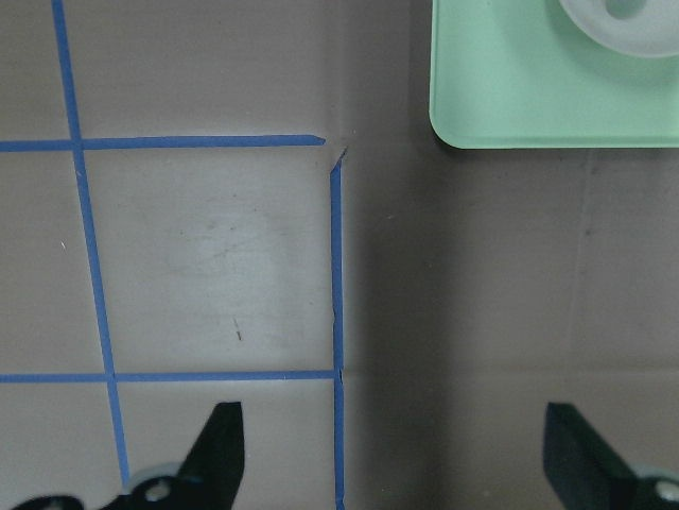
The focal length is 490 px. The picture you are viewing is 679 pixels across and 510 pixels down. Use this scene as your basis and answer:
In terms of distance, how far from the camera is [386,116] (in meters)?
0.470

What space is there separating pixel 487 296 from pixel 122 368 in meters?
0.392

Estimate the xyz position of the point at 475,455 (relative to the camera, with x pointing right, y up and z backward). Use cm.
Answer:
(14.7, -22.4, -54.7)

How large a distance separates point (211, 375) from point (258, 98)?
0.290m

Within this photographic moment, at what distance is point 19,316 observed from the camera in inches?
20.02

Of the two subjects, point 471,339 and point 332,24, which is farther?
point 471,339

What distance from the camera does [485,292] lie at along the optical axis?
19.97 inches

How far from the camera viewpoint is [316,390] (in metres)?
0.529

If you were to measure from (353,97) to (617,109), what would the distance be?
0.252 metres

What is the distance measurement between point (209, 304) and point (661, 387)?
493 mm

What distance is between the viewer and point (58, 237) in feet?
1.613

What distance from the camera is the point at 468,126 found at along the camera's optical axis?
46.9 cm

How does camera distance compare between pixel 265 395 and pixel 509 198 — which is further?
pixel 265 395

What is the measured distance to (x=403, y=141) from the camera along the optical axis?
0.475 m

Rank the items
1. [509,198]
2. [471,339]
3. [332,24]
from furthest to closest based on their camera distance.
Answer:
[471,339] → [509,198] → [332,24]

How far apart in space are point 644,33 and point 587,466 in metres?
0.470

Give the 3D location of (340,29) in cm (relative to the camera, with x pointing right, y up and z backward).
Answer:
(-0.4, 20.8, -45.3)

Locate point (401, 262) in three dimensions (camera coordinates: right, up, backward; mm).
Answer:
(58, -9, -500)

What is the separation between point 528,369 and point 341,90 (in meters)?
0.348

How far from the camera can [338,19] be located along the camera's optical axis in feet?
1.481

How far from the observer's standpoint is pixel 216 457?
0.120m

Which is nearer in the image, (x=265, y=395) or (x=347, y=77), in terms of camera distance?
(x=347, y=77)

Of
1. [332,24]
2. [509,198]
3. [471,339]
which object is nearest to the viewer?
[332,24]
